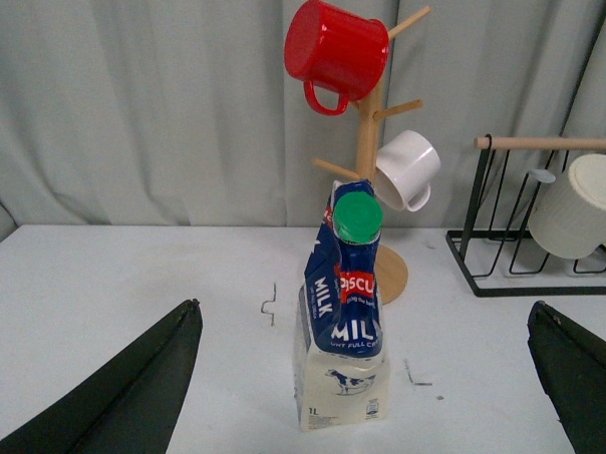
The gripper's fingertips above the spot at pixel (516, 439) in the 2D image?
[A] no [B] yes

B

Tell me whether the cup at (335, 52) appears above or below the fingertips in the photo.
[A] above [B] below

A

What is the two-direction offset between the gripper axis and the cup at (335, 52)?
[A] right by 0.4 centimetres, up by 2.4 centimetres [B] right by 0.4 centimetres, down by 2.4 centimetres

A

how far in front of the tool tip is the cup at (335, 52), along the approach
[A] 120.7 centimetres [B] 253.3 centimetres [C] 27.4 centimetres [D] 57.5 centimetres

C

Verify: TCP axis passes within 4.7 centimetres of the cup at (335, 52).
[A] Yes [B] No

A

